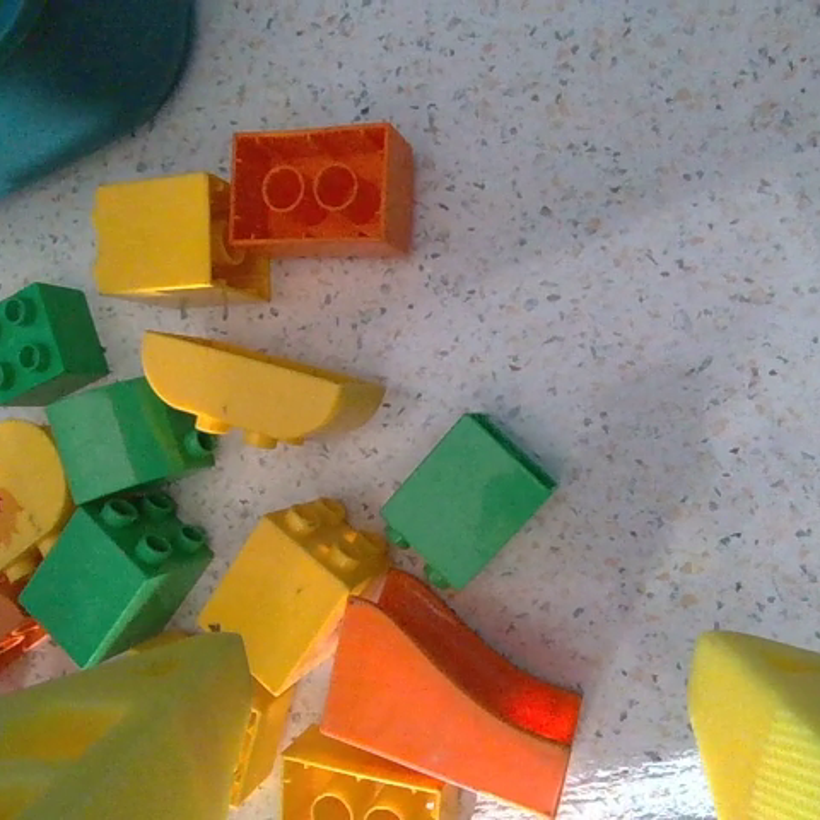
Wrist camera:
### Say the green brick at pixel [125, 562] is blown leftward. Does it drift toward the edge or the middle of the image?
the edge

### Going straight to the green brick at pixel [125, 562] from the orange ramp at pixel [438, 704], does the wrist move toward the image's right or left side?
left

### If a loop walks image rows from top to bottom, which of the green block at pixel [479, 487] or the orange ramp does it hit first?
the green block

